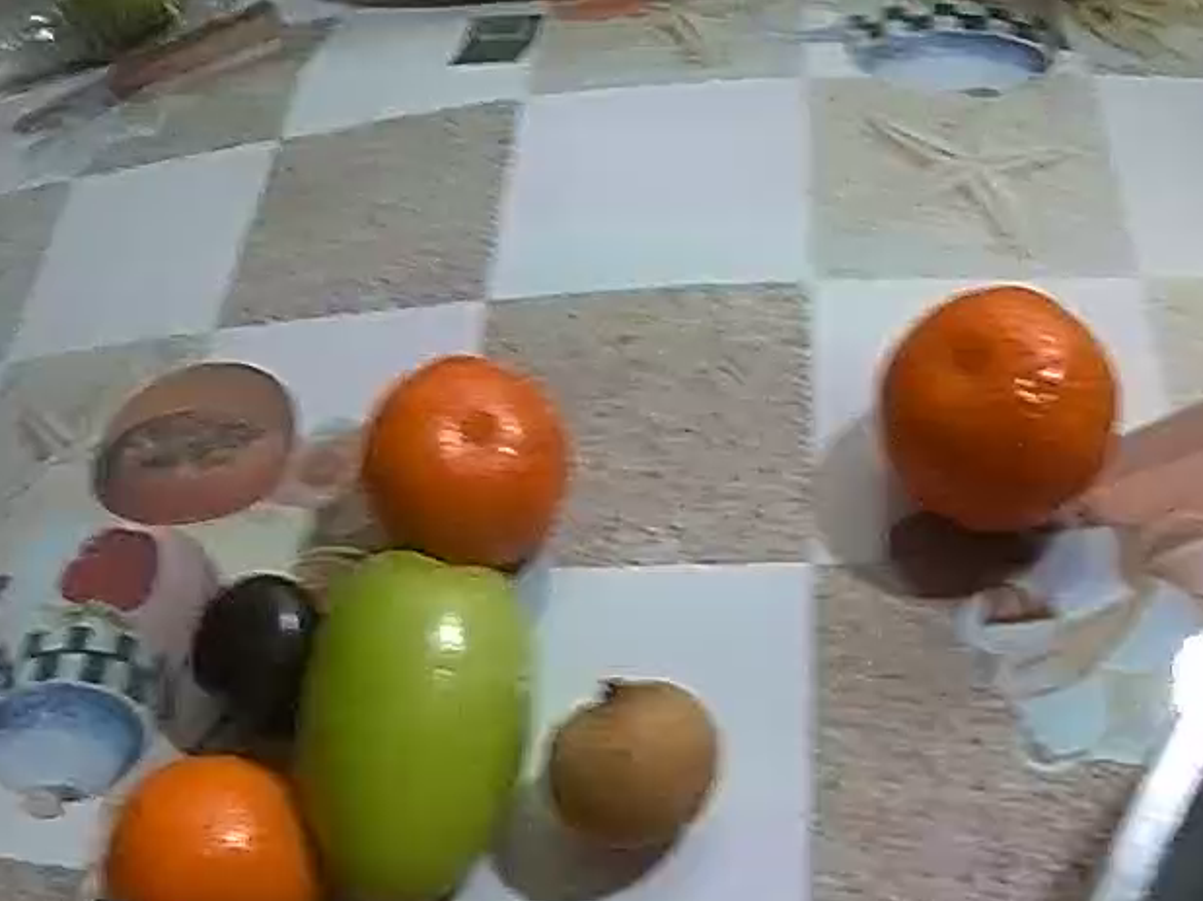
**Question:** Suppose two copies of the dark round fruit at x=257, y=633 slid sideways at the same speed in opposite directions. Which way, left or right, is the one that exits the photo first going?
Options: left | right
**Answer:** left

**Question:** Would it be wrong to deny that the dark round fruit at x=257, y=633 is to the left of the small brown fruit at x=637, y=757, from the camera's perspective?
Options: yes | no
**Answer:** yes

**Question:** Which sits closer to the frame's right border: the small brown fruit at x=637, y=757 or the green fruit at x=419, y=678?
Options: the green fruit | the small brown fruit
**Answer:** the small brown fruit

